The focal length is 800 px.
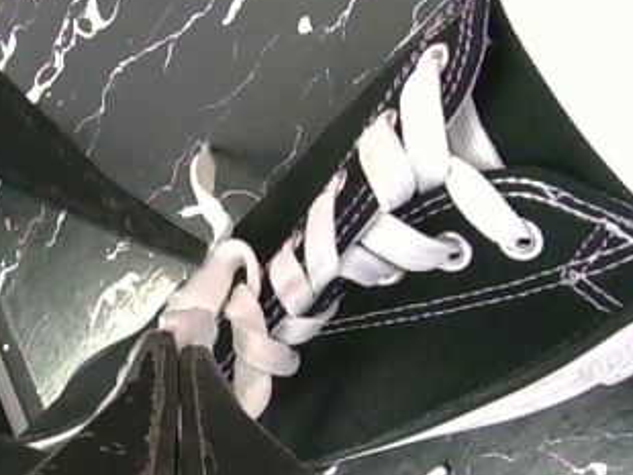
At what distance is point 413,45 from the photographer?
19.1 centimetres

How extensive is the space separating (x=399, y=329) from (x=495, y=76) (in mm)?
62

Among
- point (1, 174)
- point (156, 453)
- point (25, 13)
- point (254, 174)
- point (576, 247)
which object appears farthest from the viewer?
point (25, 13)

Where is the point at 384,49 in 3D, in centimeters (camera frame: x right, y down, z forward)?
(1.9, -5.4, 23.6)

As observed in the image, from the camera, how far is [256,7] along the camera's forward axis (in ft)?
0.876

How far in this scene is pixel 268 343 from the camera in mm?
174

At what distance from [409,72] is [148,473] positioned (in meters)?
0.125

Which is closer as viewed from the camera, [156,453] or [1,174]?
[156,453]

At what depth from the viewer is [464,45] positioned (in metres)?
0.169

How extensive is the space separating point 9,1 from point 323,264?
0.264 m

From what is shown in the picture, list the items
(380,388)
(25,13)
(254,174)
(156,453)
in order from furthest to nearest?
(25,13) → (254,174) → (380,388) → (156,453)

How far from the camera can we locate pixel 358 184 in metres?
0.175

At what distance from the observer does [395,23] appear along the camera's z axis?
0.769 feet

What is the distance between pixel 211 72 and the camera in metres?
0.279

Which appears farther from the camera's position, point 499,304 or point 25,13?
point 25,13

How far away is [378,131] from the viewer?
0.571 ft

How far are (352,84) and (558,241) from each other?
9.6 cm

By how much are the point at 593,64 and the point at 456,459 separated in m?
0.110

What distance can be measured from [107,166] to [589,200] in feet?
0.667

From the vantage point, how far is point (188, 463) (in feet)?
0.286

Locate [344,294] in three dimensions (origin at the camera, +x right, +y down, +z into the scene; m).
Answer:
(0.006, 0.013, 0.189)

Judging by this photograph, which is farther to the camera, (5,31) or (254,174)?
(5,31)

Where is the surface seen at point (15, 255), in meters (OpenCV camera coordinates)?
(-0.137, 0.008, 0.350)
